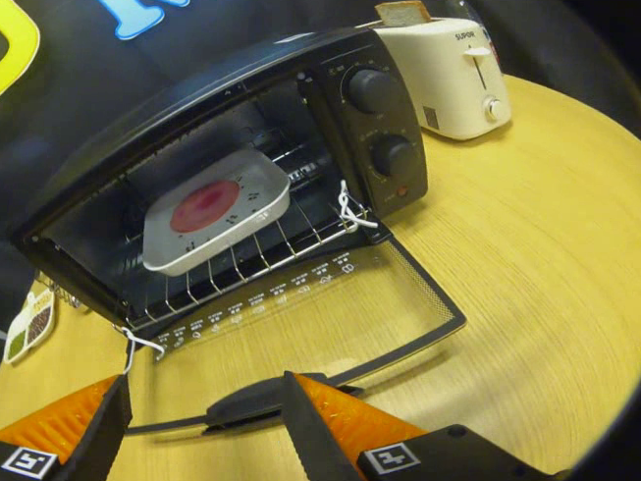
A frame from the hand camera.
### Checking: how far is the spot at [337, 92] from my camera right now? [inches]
Estimated at 8 inches.

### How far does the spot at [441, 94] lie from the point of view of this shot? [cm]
31 centimetres, roughly.

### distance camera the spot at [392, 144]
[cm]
It's 23 centimetres away.

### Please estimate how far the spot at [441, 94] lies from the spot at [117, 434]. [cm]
About 43 centimetres.

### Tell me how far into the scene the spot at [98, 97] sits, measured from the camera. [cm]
That's 44 centimetres.

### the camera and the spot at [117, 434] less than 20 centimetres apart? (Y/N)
Y

